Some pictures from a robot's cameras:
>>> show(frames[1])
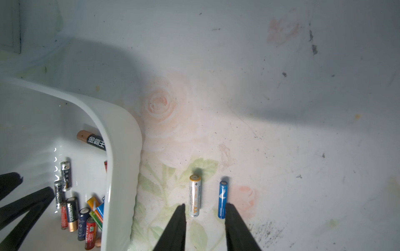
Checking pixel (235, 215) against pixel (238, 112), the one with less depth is pixel (235, 215).
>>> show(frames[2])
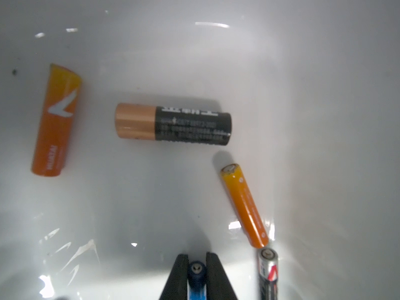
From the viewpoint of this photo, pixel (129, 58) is three inches away.
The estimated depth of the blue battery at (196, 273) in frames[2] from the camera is three inches.
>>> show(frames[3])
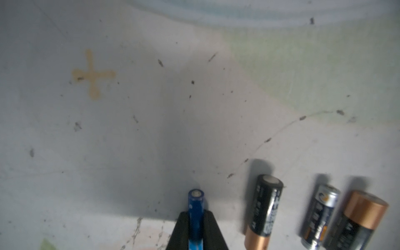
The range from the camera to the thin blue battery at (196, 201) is three inches.
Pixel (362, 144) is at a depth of three inches.
